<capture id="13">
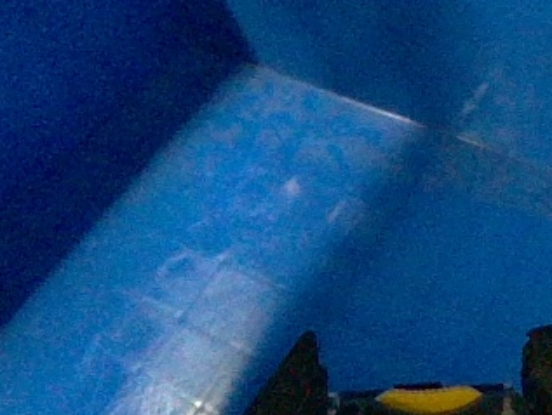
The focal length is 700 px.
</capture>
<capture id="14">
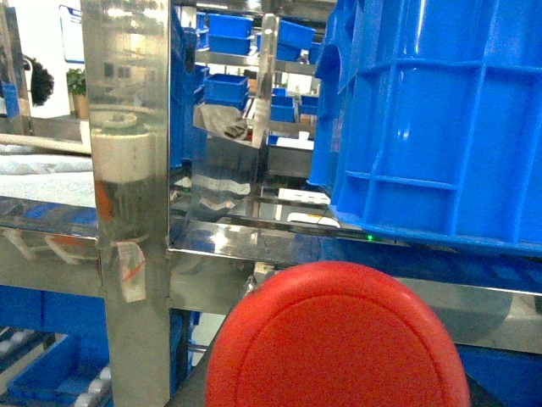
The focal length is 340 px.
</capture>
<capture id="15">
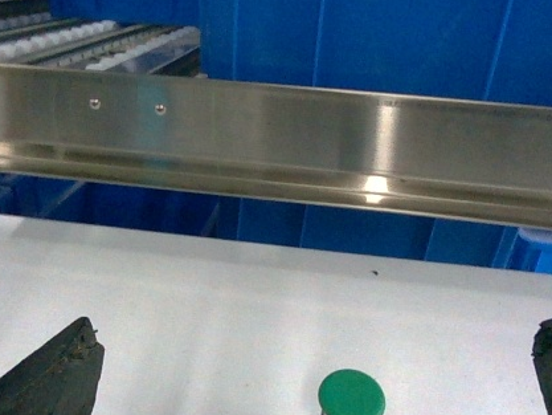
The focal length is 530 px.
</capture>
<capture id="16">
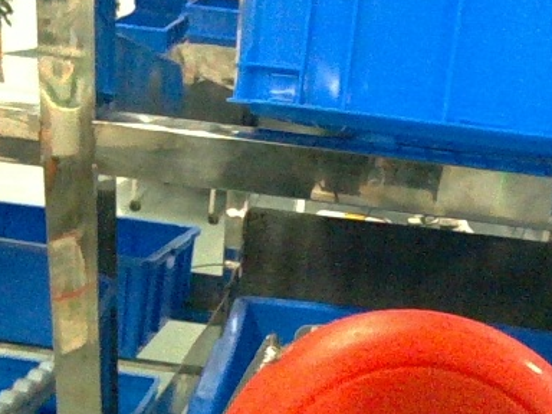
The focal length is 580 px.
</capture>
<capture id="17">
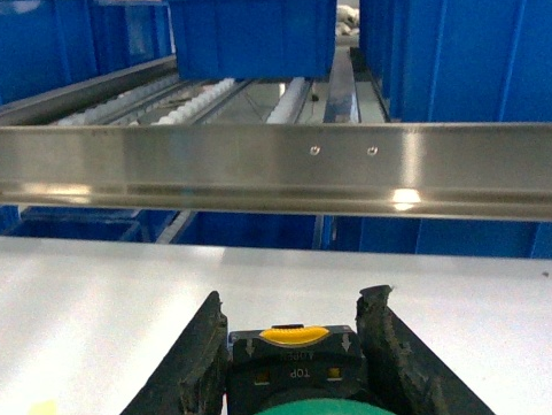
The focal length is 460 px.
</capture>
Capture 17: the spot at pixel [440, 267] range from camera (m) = 0.535
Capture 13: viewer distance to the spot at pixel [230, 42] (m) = 0.403
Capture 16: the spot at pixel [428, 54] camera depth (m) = 0.352
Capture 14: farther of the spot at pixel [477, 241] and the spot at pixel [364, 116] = spot at pixel [364, 116]
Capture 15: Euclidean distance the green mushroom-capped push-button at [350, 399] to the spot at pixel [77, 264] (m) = 0.308
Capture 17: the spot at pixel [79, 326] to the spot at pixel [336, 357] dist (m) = 0.460
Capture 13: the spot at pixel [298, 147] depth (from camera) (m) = 0.365
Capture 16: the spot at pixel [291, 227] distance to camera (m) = 0.699
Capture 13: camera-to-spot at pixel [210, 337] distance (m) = 0.313
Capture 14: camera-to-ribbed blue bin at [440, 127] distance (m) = 0.144
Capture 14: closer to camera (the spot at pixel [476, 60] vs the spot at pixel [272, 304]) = spot at pixel [272, 304]
